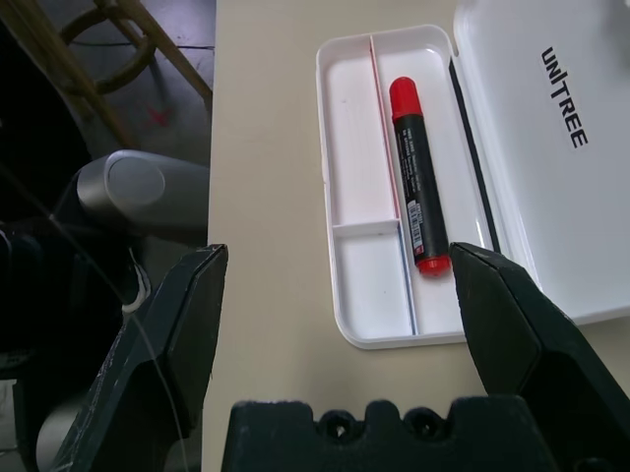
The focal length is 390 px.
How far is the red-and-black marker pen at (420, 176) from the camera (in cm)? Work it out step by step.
True size ≈ 1.6 cm
Edge pixels: (403, 179), (433, 174)
Size in pixels = √((433 − 403)² + (179 − 174)²) = 30 px
Depth = focal length × true size ÷ size in pixels = 390 × 1.6 ÷ 30 = 20.8 cm
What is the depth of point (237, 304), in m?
0.213
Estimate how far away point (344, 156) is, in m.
0.236
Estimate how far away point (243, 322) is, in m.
0.209
